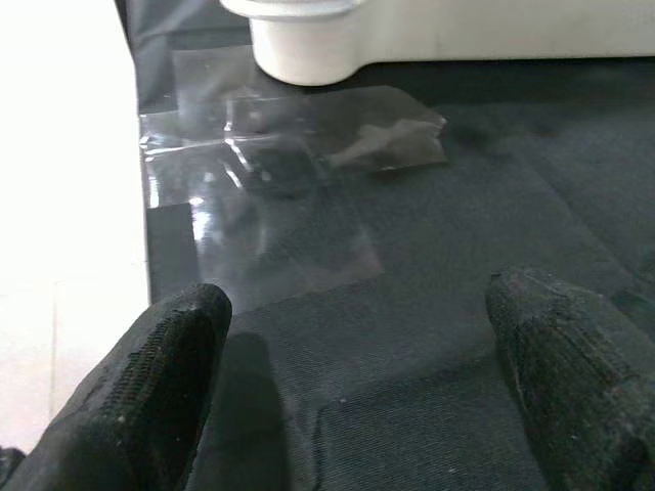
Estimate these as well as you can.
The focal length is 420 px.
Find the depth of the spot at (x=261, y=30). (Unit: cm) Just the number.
17.5
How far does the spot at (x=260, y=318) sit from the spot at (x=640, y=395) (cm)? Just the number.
8.7
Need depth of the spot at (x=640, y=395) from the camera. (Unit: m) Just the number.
0.056
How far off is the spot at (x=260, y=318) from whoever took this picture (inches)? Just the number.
4.6
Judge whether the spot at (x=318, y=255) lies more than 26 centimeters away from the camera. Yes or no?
No
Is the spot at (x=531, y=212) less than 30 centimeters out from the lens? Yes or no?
Yes
